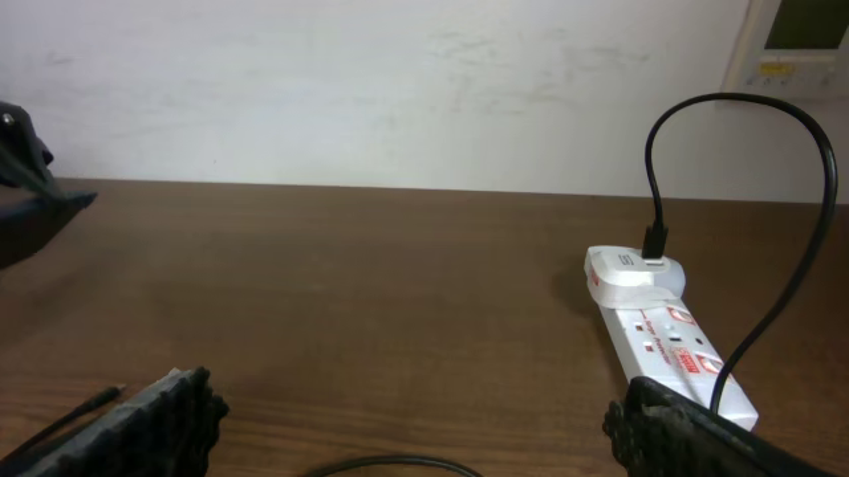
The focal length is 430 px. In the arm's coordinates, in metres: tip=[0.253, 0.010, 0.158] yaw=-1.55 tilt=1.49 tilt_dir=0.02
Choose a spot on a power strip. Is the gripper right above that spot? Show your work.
Power strip: at (658, 325)
Going straight down, the gripper lands: below the image
Gap right in the image ≈ 0.181 m
Gap up in the image ≈ 0.193 m
Image right, in the arm's axes = (cos(yaw), sin(yaw)) = (cos(-1.55), sin(-1.55)) = (0.021, -1.000)
Image up, in the arm's axes = (-sin(yaw), cos(yaw)) = (1.000, 0.021)
Move = gap right × image right + gap up × image up = 0.181 × (0.021, -1.000) + 0.193 × (1.000, 0.021) = (0.197, -0.177) m
New position = tip + move = (0.253, 0.010) + (0.197, -0.177) = (0.450, -0.167) m
Length of the move = √(0.197² + (-0.177)²) = 0.265 m
Lined up (within 0.02 m)? 0.265 ≥ 0.02, so no
